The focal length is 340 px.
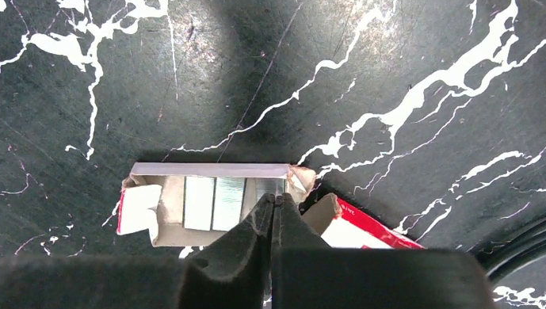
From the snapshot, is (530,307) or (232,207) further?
(530,307)

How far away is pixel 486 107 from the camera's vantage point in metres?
0.14

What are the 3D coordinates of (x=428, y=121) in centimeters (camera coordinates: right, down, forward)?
(6.7, -1.4, 14.3)

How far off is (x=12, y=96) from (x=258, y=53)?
0.10 m

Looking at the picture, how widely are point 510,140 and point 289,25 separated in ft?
0.37

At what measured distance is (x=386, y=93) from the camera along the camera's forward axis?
137 millimetres

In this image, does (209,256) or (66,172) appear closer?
(209,256)

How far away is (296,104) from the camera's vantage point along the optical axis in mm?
140

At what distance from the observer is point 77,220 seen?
6.74 inches

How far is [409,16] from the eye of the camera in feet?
0.40

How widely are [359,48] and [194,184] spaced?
0.296 feet

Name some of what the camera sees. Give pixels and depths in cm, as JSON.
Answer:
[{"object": "pale slide-out tray", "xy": [144, 207], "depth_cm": 15.5}, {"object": "staples", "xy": [229, 202], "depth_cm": 15.9}, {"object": "red box", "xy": [368, 230], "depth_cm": 15.3}]

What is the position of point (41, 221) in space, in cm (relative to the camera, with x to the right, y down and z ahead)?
(-11.2, 3.3, 17.1)

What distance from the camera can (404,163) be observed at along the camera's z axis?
0.15 m

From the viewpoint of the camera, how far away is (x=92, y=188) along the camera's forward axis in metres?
0.16

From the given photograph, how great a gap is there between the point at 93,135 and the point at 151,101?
0.03 m

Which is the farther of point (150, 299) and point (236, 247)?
point (236, 247)

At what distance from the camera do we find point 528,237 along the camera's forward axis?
16.9 centimetres
